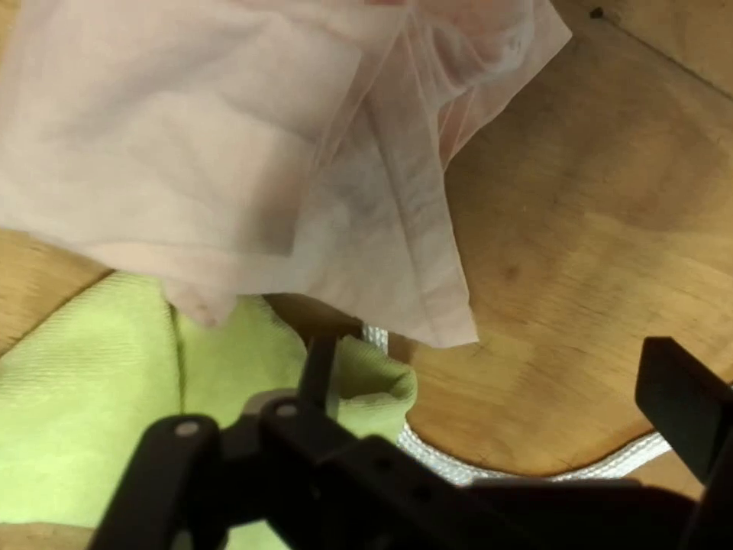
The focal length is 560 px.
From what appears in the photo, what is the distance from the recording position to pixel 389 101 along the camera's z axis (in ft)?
0.596

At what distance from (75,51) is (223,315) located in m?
0.112

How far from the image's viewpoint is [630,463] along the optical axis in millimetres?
335

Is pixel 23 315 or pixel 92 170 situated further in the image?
pixel 23 315

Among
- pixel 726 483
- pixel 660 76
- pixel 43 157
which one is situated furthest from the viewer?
pixel 660 76

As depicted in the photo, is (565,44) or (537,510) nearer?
(537,510)

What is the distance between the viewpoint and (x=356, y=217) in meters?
0.229

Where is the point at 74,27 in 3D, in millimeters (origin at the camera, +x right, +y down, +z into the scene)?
(-75, -64, 148)

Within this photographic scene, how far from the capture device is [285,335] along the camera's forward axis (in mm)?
250

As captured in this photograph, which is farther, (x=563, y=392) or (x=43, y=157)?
(x=563, y=392)

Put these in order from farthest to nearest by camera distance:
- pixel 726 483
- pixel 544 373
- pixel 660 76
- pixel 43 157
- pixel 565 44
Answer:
1. pixel 544 373
2. pixel 660 76
3. pixel 565 44
4. pixel 43 157
5. pixel 726 483

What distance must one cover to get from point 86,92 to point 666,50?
242 mm

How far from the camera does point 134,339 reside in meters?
0.245

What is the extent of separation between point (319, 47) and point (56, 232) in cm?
10.4

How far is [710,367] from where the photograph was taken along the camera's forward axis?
32.7 centimetres

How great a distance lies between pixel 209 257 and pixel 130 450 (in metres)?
0.117

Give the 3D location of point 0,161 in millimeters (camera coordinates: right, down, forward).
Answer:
(-109, -34, 171)

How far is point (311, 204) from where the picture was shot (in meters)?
0.215

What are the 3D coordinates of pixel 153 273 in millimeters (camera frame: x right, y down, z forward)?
(-77, 0, 207)

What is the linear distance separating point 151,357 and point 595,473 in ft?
0.868

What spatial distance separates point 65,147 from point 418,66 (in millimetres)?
109

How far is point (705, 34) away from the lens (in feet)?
0.831

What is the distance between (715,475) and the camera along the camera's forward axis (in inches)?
3.42
